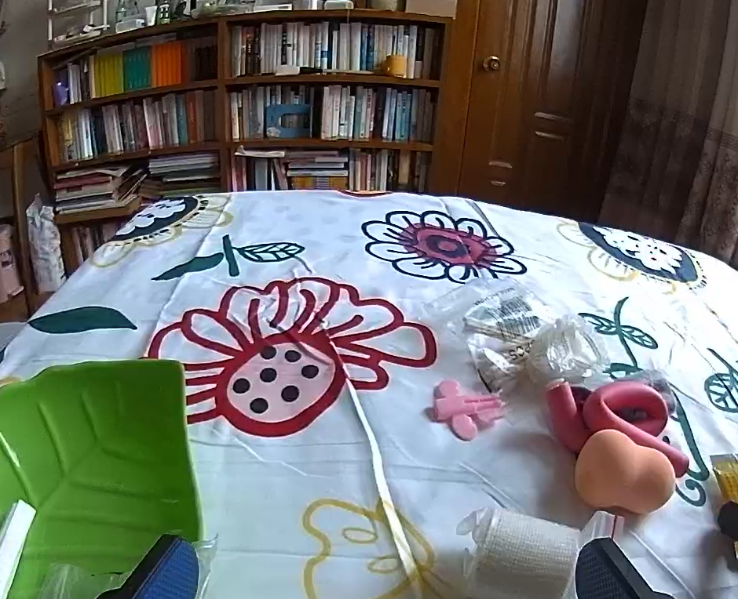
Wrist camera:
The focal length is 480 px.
<question>Which is at a greater distance from the camera, pixel [731, 432] or pixel [54, 147]? Answer in a sentence.</question>
<answer>Between pixel [54, 147] and pixel [731, 432], the one that lies farther from the camera is pixel [54, 147].</answer>
<question>Along the viewing direction, how far away is pixel [302, 22]? Answer in a sentence.</question>
<answer>The camera is separated from pixel [302, 22] by 5.2 feet.</answer>
<question>Tell me the distance from the camera to pixel [254, 259]. Answer in a sentence.</question>
<answer>Pixel [254, 259] has a depth from the camera of 1.3 feet.</answer>
<question>Estimate the camera's range to pixel [611, 198]. Answer in a sentence.</question>
<answer>From the viewpoint of this photo, pixel [611, 198] is 6.1 feet away.</answer>
<question>Of the two, pixel [356, 527] and pixel [690, 117], which is closest to the camera? Answer in a sentence.</question>
<answer>Looking at pixel [356, 527] and pixel [690, 117], what sits nearer the lens is pixel [356, 527].</answer>
<question>Work out how far pixel [54, 147] is from pixel [731, 432]. Answer in a sentence.</question>
<answer>The vector from pixel [54, 147] to pixel [731, 432] has a length of 7.4 feet.</answer>
<question>Please give distance of pixel [356, 527] from pixel [254, 259]. Answer in a sentence.</question>
<answer>The real-world distance between pixel [356, 527] and pixel [254, 259] is approximately 0.9 feet.</answer>
